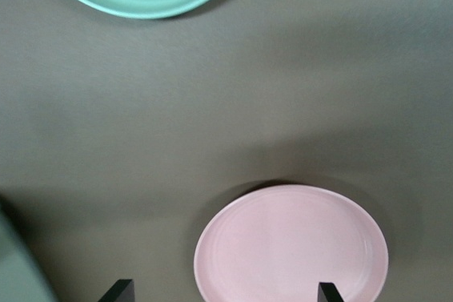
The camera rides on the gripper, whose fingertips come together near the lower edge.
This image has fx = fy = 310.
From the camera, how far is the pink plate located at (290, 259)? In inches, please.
Roughly 13.4 in from the viewpoint.
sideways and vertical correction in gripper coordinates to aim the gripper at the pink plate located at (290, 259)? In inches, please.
It's 2.3 in right and 1.6 in down in the gripper's frame.
